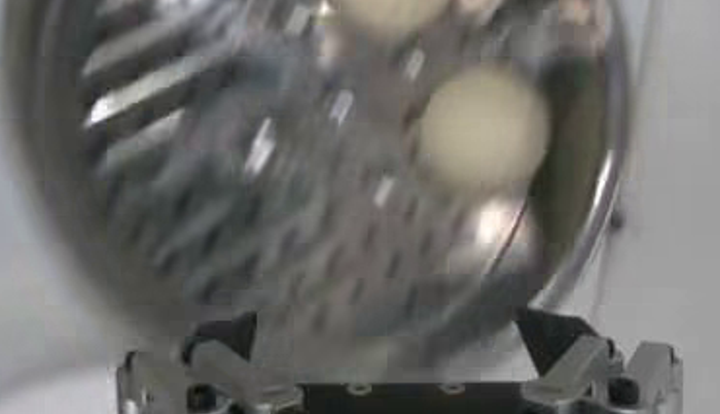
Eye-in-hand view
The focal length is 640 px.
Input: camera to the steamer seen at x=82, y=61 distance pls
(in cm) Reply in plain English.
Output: Around 31.3 cm.
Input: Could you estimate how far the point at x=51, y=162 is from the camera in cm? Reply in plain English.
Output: It's roughly 29.8 cm from the lens.
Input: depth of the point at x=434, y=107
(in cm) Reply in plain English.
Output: Estimated at 34.4 cm.
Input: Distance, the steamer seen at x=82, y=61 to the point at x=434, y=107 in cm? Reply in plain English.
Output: Best guess: 18.1 cm.
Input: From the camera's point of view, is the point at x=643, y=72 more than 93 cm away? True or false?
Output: false
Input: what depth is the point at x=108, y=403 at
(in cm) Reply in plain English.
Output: Somewhere near 44.2 cm.
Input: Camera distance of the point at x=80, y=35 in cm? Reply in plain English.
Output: I'd estimate 31.2 cm.
